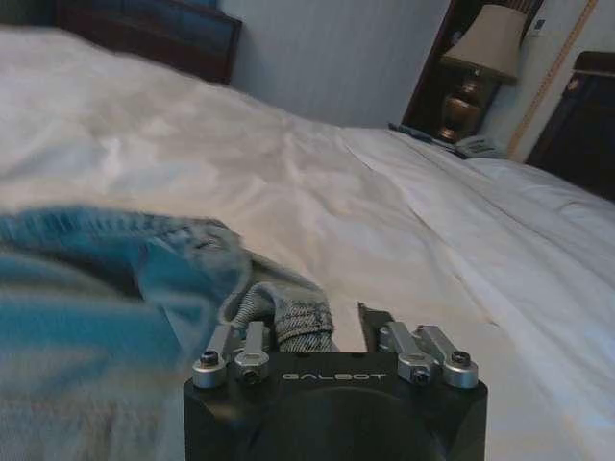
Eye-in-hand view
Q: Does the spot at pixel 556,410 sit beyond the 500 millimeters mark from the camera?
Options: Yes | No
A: No
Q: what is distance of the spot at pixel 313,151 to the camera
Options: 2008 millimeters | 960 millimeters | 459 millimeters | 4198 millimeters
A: 960 millimeters
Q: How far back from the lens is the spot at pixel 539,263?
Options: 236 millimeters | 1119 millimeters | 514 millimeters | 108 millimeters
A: 514 millimeters
